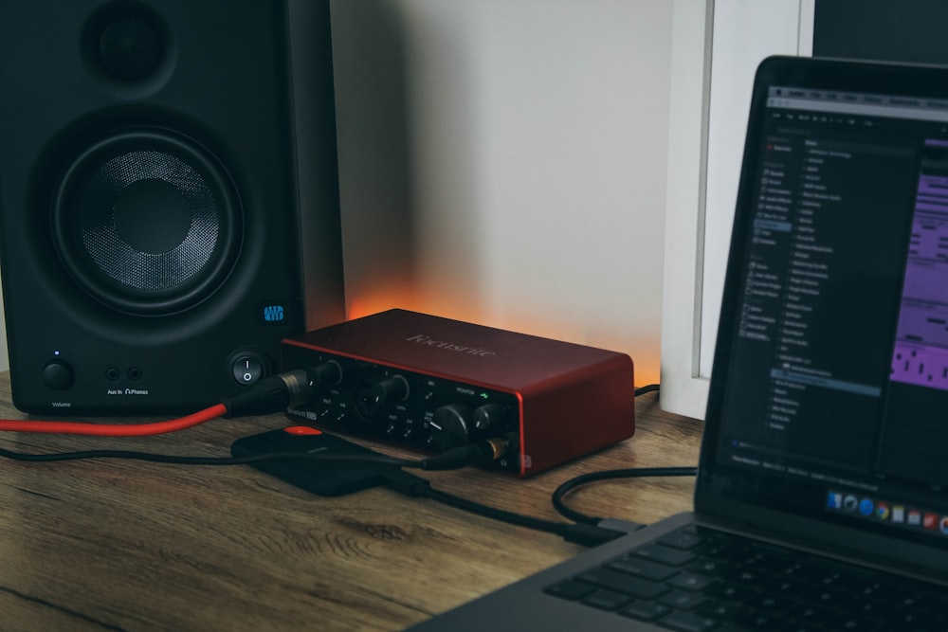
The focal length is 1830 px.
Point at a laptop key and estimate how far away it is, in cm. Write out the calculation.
Position in the image: (623, 584)
Endpoints: (578, 575), (667, 591)
Size in the image = sqrt((667 - 578)^2 + (591 - 575)^2) = 90 px
True size: about 3.4 cm
Distance from the camera = focal length * true size / size in the image = 1830 * 3.4 / 90 = 69.1 cm
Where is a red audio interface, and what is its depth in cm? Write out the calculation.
Position in the image: (464, 387)
Endpoints: (285, 364), (632, 409)
Size in the image = sqrt((632 - 285)^2 + (409 - 364)^2) = 350 px
True size: about 16.6 cm
Distance from the camera = focal length * true size / size in the image = 1830 * 16.6 / 350 = 86.8 cm
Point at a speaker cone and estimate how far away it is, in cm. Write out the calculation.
Position in the image: (147, 223)
Endpoints: (62, 179), (232, 266)
Size in the image = sqrt((232 - 62)^2 + (266 - 179)^2) = 191 px
True size: about 9.8 cm
Distance from the camera = focal length * true size / size in the image = 1830 * 9.8 / 191 = 93.9 cm
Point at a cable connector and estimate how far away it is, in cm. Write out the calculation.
Position in the image: (471, 454)
Endpoints: (421, 467), (516, 442)
Size in the image = sqrt((516 - 421)^2 + (467 - 442)^2) = 98 px
True size: about 4.4 cm
Distance from the camera = focal length * true size / size in the image = 1830 * 4.4 / 98 = 82.2 cm
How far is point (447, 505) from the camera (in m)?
0.804
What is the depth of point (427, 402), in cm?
85.6
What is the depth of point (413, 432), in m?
0.865
